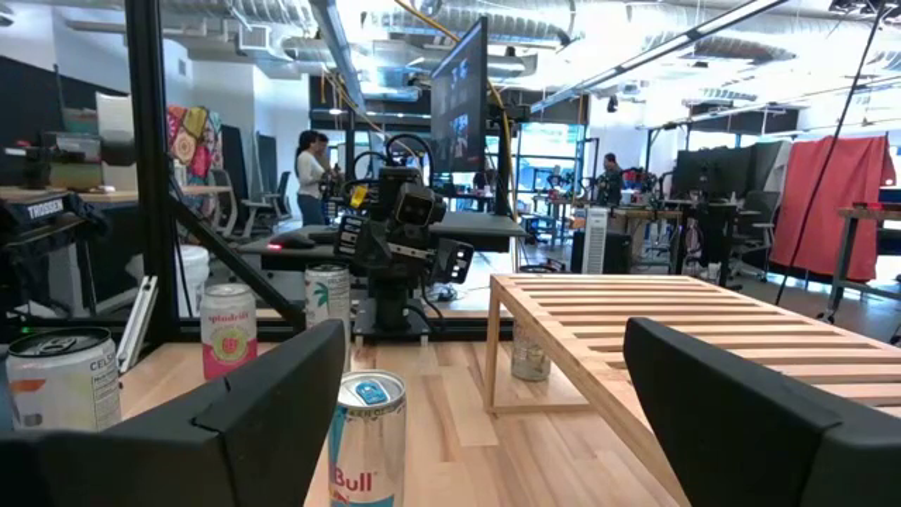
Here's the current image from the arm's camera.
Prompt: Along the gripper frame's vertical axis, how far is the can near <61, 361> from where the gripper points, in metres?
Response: 0.111 down

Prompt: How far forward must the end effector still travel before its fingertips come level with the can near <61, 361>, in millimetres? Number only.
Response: 156

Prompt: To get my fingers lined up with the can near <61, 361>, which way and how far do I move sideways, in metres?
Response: 0.262 to the left

